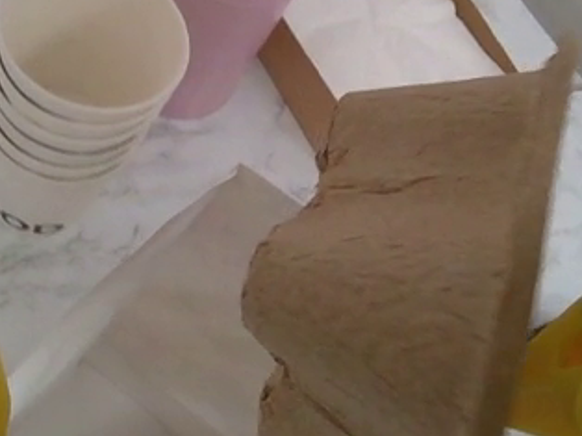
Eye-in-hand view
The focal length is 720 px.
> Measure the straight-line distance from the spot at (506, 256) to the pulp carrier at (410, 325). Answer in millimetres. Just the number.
16
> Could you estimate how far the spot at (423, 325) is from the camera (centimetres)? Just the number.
10
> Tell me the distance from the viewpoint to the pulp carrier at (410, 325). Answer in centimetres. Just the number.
10
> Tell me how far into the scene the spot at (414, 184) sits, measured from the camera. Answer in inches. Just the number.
5
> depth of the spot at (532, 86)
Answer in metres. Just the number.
0.12
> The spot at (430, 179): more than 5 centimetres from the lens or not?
yes
